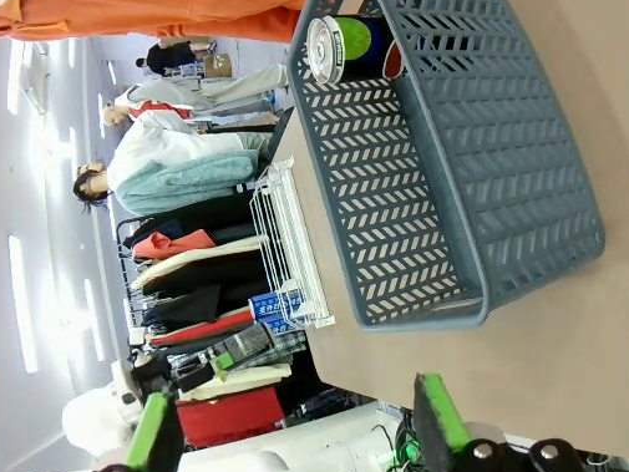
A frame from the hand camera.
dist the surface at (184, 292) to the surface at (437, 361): 1.67 metres
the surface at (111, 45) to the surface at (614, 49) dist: 5.92 metres
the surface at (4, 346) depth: 2.65 metres
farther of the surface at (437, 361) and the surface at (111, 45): the surface at (111, 45)
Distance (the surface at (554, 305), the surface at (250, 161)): 1.87 metres
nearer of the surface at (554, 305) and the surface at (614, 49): the surface at (614, 49)
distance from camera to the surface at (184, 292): 2.06 metres
